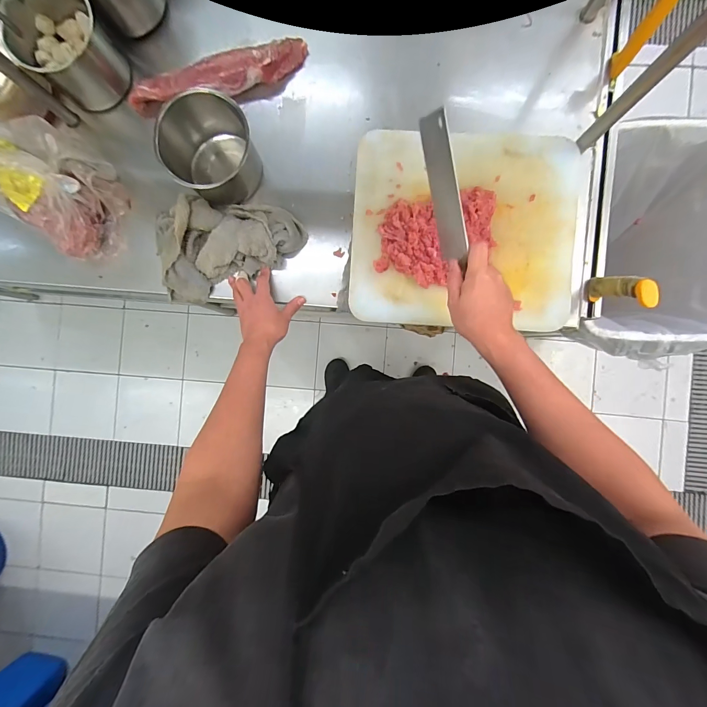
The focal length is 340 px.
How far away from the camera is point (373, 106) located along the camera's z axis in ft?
2.081

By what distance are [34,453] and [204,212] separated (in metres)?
1.688

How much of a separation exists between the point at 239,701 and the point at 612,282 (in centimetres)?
68.1

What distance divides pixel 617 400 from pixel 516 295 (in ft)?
3.838

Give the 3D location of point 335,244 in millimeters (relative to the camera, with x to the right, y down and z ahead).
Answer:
(-34, -208, 640)

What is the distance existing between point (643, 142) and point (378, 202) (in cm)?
63.0

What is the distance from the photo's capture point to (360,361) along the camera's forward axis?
4.847 feet

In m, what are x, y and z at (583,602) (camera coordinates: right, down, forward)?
(0.115, 0.124, 0.167)

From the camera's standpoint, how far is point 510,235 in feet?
1.979

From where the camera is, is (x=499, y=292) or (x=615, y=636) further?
(x=499, y=292)

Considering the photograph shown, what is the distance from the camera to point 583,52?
61.1 centimetres

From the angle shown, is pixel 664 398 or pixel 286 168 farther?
pixel 664 398

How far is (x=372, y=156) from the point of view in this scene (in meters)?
0.600

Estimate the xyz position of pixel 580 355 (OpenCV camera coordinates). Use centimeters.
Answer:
(98.2, 1.0, 145.2)

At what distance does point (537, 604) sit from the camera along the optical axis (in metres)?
0.168

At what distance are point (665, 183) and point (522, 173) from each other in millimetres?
527

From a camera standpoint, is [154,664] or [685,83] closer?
[154,664]

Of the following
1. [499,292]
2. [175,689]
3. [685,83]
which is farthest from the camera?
[685,83]

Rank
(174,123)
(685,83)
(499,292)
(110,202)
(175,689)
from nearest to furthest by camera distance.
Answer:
(175,689), (499,292), (174,123), (110,202), (685,83)

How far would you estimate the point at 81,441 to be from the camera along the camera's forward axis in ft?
5.024

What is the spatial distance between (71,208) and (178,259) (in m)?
0.215

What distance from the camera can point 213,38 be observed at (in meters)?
0.659

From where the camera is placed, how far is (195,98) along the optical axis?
52.3 cm
